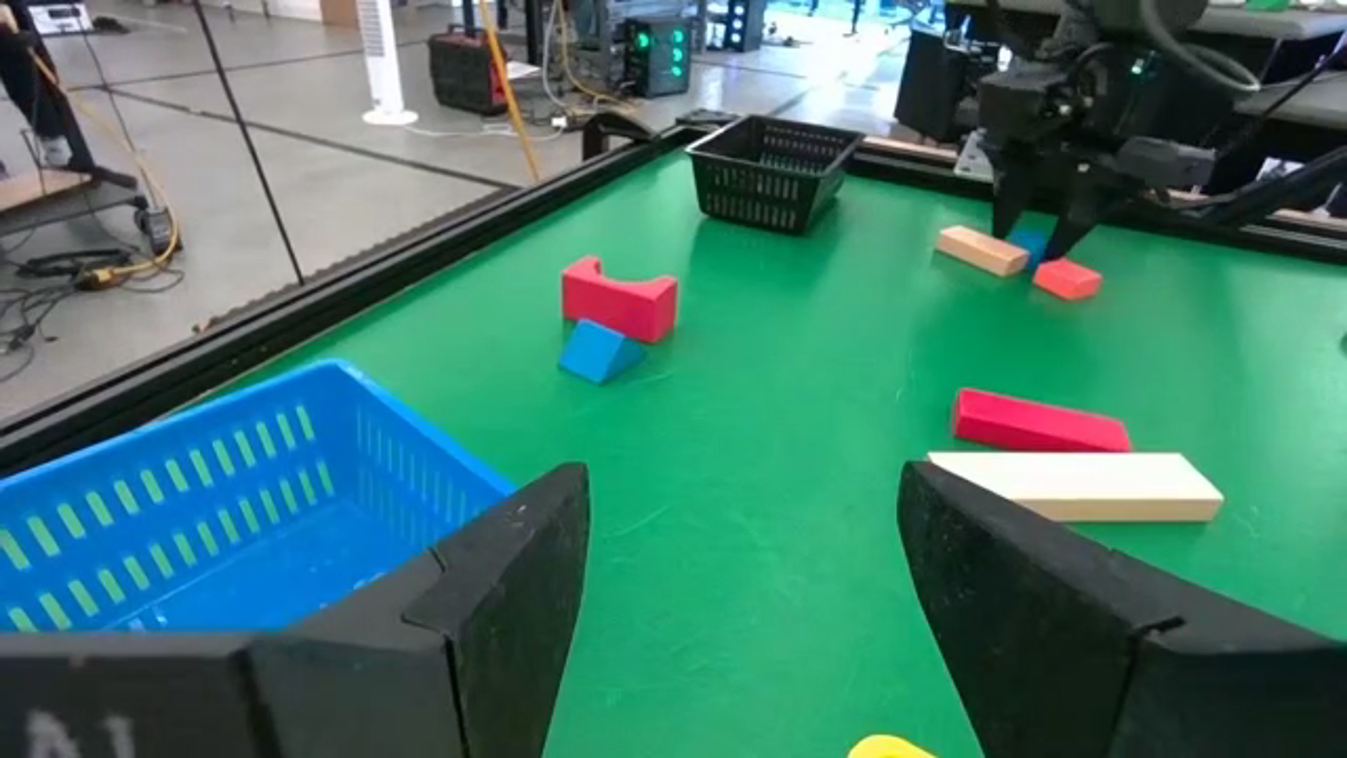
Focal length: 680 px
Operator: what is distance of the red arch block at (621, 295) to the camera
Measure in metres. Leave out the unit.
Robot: 0.38
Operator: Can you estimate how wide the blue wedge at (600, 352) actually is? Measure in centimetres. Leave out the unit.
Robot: 3
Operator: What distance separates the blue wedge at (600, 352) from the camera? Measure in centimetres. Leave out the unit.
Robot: 35
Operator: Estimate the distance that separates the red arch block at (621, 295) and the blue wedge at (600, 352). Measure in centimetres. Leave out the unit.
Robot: 4
